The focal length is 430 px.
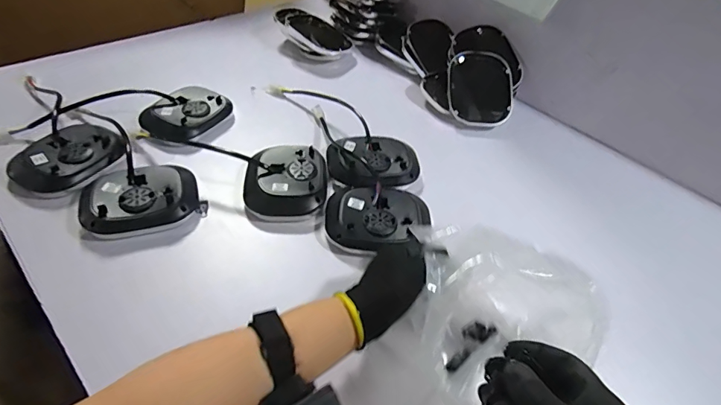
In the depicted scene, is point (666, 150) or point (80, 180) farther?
point (666, 150)

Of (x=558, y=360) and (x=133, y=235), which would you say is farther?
(x=133, y=235)

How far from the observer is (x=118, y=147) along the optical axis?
632 mm

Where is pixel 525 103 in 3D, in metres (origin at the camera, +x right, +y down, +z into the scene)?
(0.317, -0.191, 0.833)

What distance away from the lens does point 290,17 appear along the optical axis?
904 mm

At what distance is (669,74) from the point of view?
686 millimetres

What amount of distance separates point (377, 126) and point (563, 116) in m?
0.352

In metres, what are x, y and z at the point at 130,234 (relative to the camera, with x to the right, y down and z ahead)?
(-0.284, 0.039, 0.536)

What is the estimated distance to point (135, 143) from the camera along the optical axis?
64.9cm

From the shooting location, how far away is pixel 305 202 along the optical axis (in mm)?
580

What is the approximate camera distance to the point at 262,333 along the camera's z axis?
1.215 feet

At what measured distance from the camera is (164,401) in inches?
12.26

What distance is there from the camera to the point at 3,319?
121.6 cm

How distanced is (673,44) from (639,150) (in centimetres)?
19.7

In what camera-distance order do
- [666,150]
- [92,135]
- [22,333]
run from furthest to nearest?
1. [22,333]
2. [666,150]
3. [92,135]

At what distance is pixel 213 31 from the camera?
0.957 meters

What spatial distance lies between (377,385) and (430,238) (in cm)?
16.6

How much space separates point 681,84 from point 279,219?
65.9cm

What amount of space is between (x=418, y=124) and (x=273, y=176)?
1.123 ft

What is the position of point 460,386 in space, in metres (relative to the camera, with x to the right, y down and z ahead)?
(0.102, 0.188, 0.442)

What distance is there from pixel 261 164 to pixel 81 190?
0.238 metres

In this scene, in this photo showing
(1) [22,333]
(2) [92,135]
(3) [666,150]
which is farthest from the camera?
(1) [22,333]

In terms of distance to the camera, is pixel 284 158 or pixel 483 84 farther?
pixel 483 84
